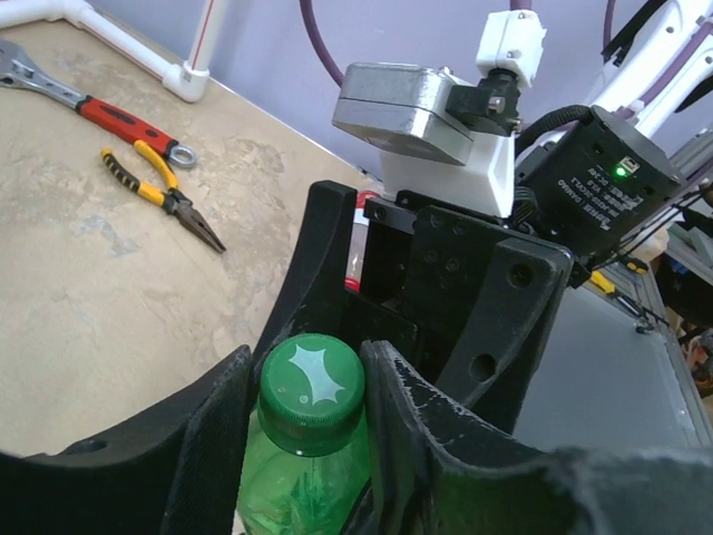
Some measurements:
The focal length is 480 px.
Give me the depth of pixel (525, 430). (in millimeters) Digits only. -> 554
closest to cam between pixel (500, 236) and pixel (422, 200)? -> pixel (500, 236)
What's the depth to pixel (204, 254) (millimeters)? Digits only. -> 484
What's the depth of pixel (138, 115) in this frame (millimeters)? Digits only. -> 564
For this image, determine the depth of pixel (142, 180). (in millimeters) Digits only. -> 501
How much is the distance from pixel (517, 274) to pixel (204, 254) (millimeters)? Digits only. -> 383
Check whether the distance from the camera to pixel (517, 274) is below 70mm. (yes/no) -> no
